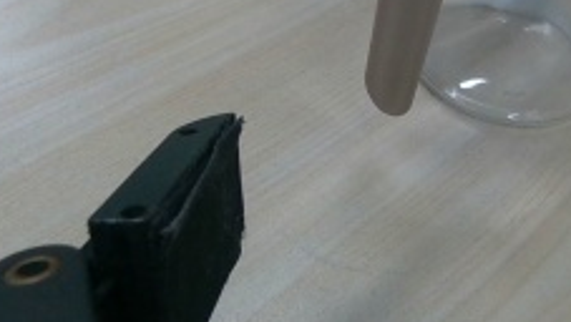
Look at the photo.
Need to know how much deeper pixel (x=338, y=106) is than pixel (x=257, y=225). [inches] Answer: 1.0in.
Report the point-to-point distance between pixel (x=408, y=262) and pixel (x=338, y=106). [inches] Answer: 2.4in.
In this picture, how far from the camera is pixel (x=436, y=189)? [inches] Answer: 6.6in.
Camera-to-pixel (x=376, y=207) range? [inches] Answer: 6.5in.
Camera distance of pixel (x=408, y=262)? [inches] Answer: 6.1in.
